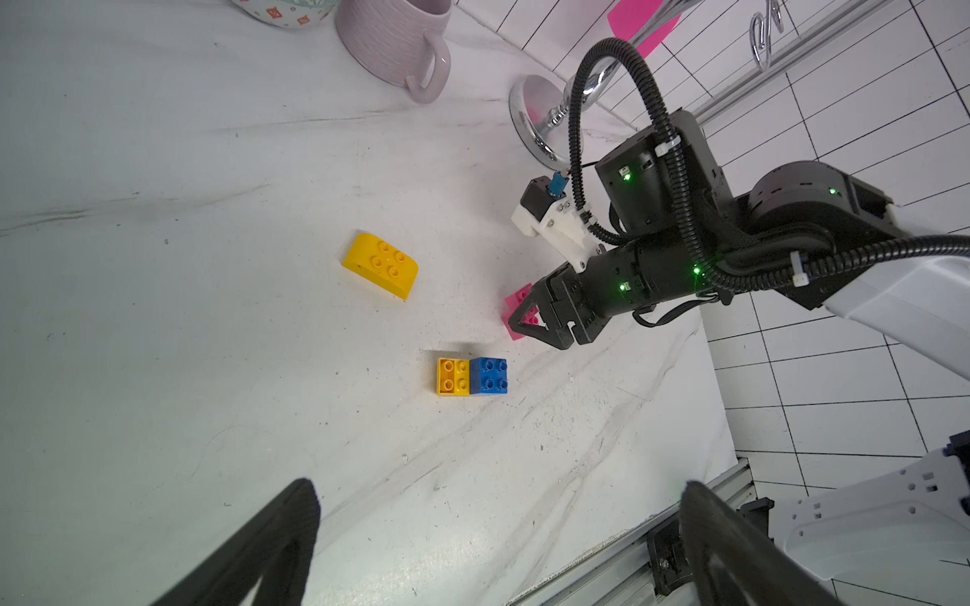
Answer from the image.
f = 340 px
Vertical direction only, in the image: which way is the blue brick @ (490,369) from the yellow lego brick @ (372,259), up or down? down
Does a 10 in forward stroke of the gripper carry the fingertips past the yellow lego brick @ (372,259)? yes
With the gripper not moving, is it right or left that the yellow lego brick @ (372,259) must go in the image to align with it? right
